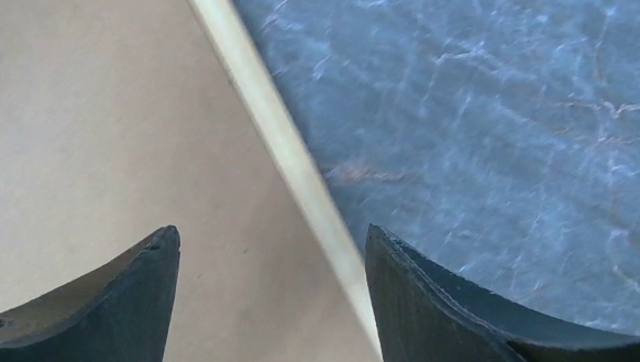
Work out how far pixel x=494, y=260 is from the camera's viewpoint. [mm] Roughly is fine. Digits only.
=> 263
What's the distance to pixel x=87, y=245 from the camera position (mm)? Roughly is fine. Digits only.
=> 210
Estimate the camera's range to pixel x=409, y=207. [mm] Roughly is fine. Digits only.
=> 251
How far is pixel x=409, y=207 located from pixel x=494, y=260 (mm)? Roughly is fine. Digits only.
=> 56
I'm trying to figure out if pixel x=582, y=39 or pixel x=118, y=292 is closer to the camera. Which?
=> pixel x=118, y=292
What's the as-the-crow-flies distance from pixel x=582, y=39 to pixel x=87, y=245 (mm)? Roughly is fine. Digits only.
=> 273
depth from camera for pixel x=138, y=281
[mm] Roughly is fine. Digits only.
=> 103
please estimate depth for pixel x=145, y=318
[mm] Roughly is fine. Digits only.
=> 109
